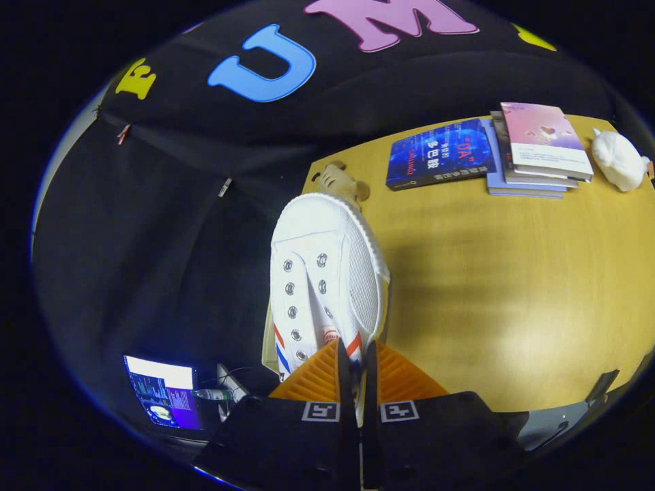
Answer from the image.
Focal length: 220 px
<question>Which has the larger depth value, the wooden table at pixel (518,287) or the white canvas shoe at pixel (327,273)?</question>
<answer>wooden table</answer>
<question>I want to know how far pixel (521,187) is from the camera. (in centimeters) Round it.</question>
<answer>29</answer>
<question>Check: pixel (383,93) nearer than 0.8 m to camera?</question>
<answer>yes</answer>
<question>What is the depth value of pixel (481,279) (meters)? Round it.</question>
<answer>0.33</answer>
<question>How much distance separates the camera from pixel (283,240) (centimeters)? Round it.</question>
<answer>17</answer>
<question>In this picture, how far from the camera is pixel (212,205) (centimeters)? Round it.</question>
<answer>102</answer>
